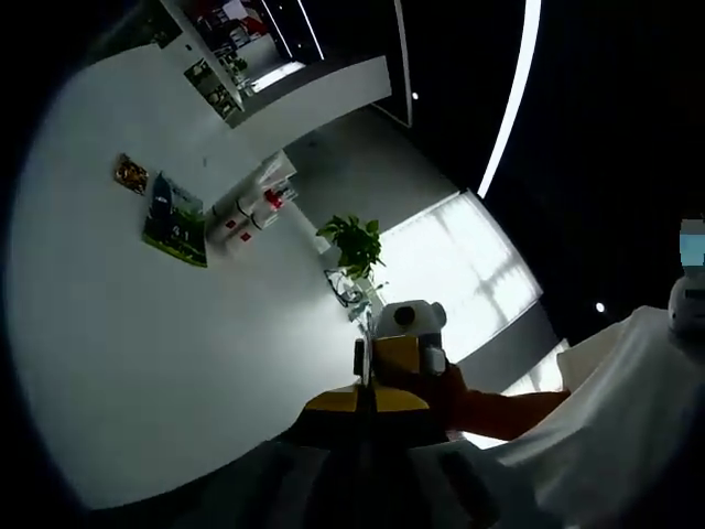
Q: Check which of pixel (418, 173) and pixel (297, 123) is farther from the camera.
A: pixel (418, 173)
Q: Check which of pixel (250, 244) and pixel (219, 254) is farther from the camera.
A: pixel (250, 244)
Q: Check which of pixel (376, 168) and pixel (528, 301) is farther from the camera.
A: pixel (376, 168)
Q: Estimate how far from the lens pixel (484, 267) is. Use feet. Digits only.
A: 8.5
